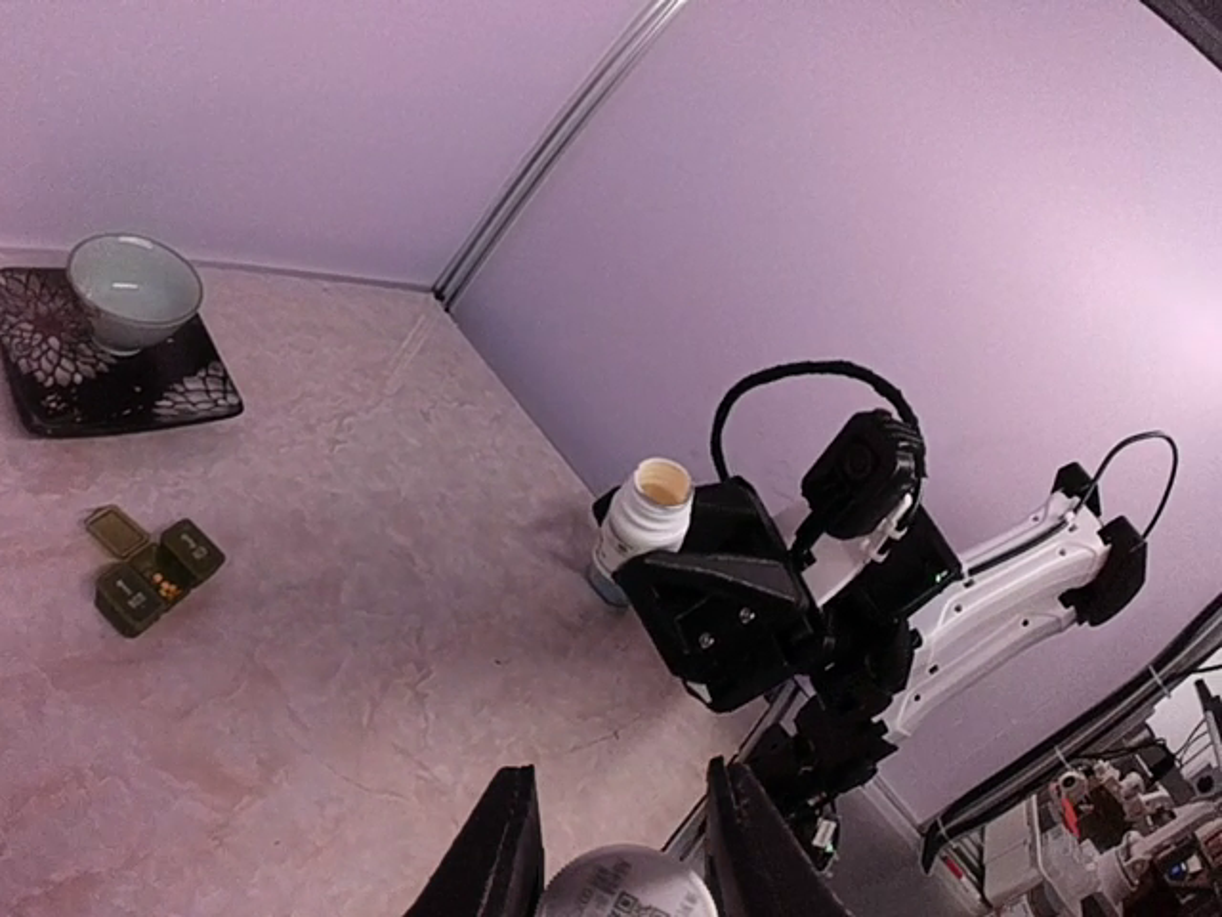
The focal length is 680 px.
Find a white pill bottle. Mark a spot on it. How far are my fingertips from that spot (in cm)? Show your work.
Where the fingertips would meet: pixel (621, 793), depth ≈ 9.4 cm
White pill bottle: pixel (646, 520), depth ≈ 23.1 cm
Ahead = object depth − fingertip depth = 23.1 − 9.4 = 13.7 cm
Right of the fingertips ≈ 1.0 cm
Down from the fingertips ≈ -3.0 cm
Total distance = √(ahead² + right² + down²) = √(13.7² + 1.0² + (-3.0)²) = 14.1 cm
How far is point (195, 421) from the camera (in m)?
0.453
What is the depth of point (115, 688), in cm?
29.0
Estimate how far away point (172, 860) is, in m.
0.248
